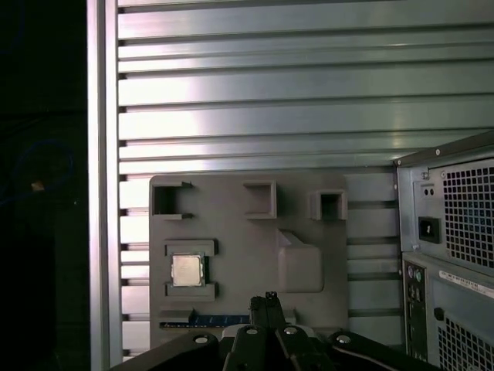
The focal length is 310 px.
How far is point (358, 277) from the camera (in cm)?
33.9
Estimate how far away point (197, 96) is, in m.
0.354
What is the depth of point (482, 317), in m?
0.213
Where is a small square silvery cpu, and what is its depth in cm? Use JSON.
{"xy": [187, 267], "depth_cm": 32.6}
